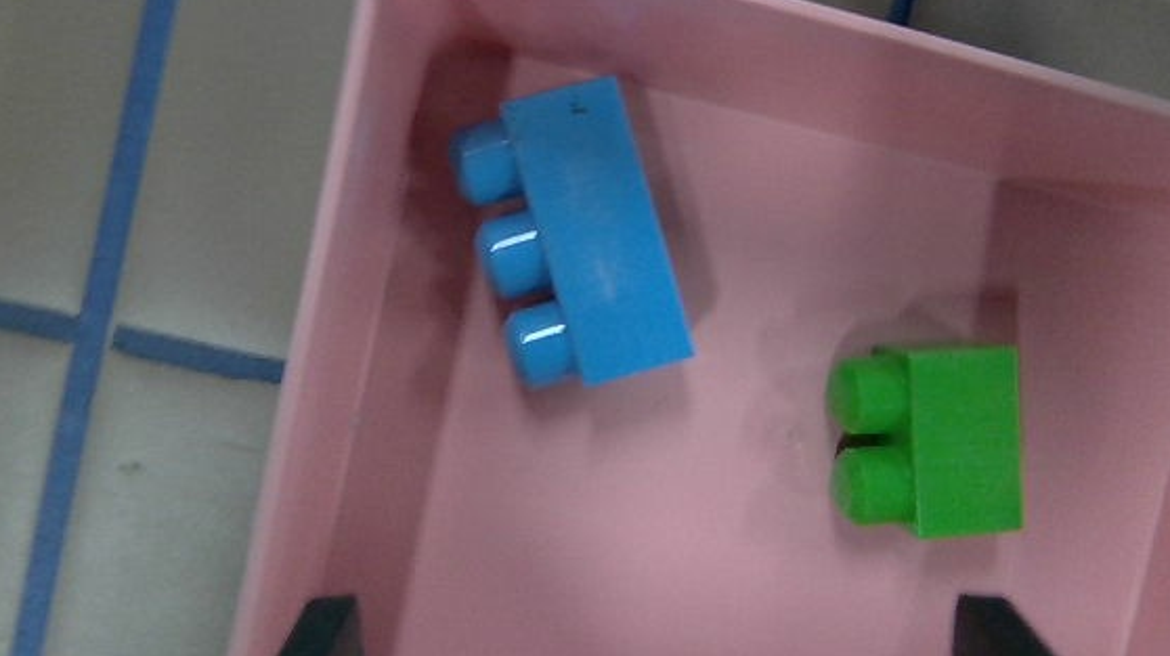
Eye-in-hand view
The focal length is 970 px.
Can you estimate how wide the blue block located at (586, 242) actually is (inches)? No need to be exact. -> Best guess: 2 inches.
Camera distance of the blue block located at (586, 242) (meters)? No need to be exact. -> Its depth is about 0.32 meters.
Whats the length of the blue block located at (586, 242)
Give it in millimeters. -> Around 95 millimeters, longest side.
